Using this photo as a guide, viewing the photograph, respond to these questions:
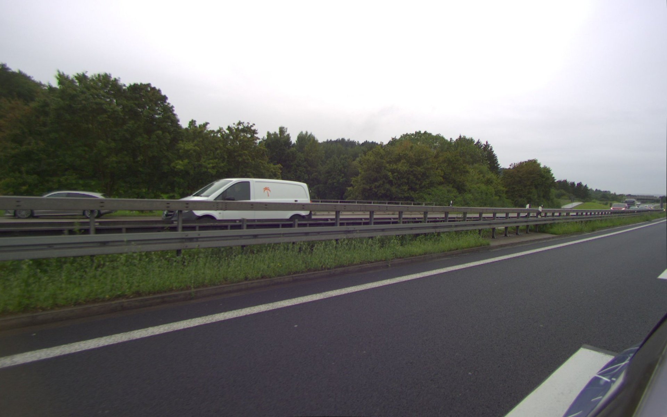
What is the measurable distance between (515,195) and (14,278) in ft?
247

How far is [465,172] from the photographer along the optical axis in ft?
165

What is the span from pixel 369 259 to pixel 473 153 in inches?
3119

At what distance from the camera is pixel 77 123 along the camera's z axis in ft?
79.3

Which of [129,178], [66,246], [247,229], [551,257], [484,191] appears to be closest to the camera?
[66,246]

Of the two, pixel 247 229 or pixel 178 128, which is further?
pixel 178 128

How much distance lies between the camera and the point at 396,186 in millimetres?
41835

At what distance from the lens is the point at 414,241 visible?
10536 mm

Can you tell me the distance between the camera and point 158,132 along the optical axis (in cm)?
2406

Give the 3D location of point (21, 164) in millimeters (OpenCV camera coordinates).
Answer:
(-19915, -2476, 22348)

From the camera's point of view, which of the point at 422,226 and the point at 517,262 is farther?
the point at 422,226

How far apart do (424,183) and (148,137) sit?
30689 mm

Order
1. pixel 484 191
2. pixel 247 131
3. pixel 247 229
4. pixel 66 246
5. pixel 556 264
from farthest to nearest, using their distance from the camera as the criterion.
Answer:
pixel 484 191, pixel 247 131, pixel 556 264, pixel 247 229, pixel 66 246

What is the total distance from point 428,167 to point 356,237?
3857cm

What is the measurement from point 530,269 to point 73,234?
30.5ft

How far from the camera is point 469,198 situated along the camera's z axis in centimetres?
4770

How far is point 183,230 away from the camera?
6.20m

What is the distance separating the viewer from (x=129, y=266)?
5.77m

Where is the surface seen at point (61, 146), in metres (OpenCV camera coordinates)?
(-18.42, -3.84, 23.74)

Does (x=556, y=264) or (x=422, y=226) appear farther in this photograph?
(x=422, y=226)

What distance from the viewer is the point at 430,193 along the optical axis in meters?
44.1

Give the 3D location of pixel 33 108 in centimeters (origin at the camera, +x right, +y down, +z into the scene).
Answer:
(-1929, -601, 2254)

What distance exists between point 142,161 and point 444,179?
3780cm
